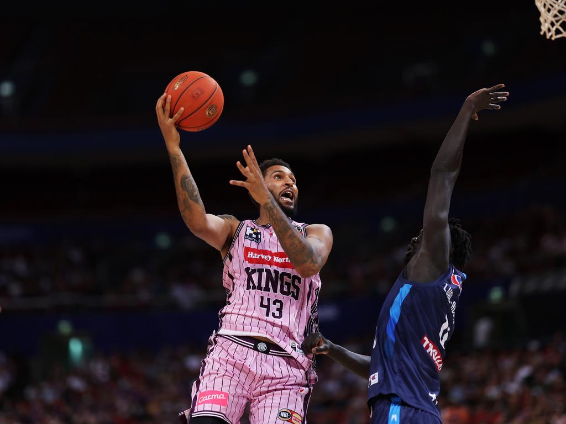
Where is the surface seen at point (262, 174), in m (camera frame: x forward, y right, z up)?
(11.79, -0.15, 0.28)

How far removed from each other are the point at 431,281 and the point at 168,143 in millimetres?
2301

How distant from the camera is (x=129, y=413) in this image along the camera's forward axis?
121ft

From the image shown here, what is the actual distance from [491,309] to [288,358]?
26.8m

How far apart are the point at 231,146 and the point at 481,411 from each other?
97.4ft

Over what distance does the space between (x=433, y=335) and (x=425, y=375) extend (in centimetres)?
28

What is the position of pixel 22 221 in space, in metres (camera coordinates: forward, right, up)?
(54.22, -8.82, -0.31)

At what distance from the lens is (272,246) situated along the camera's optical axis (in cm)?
1137

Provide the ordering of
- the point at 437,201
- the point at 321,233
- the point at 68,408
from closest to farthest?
1. the point at 437,201
2. the point at 321,233
3. the point at 68,408

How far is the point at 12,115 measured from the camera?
52.5 m

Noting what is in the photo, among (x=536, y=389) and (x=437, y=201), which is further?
(x=536, y=389)

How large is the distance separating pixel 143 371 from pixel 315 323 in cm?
3088

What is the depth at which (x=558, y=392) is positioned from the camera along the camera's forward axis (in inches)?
936

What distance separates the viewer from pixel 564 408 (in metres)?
21.8

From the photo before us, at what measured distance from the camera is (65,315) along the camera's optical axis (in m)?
45.9

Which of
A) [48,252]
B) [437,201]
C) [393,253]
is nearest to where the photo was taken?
[437,201]

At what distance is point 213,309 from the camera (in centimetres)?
4550

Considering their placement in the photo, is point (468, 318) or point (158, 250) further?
point (158, 250)

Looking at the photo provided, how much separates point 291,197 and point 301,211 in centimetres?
4073

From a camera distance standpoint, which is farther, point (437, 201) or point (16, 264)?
point (16, 264)

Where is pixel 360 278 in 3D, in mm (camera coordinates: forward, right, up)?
(43812, 2108, -1821)

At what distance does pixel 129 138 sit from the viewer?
5281 centimetres

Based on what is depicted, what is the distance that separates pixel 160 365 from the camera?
42625mm
